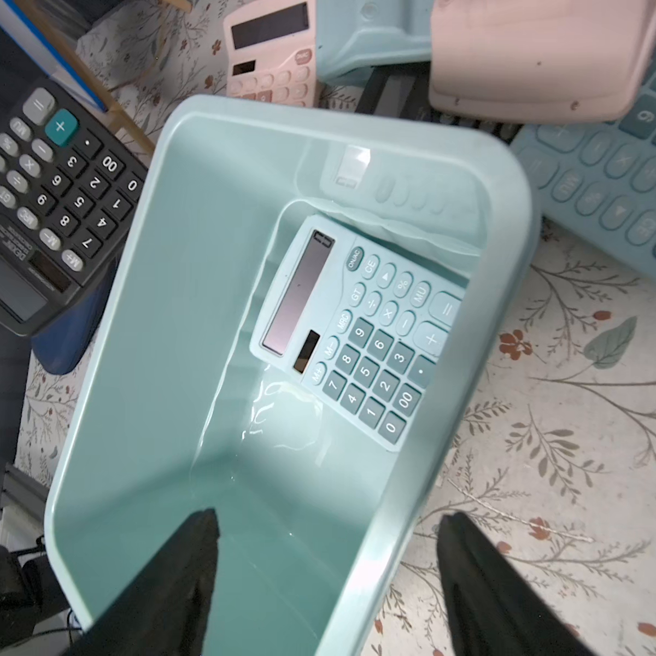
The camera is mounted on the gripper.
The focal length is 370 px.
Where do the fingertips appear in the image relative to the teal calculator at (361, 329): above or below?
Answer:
below
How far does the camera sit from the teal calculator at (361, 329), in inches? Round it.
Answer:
about 11 in
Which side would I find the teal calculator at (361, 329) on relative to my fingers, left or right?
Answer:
right
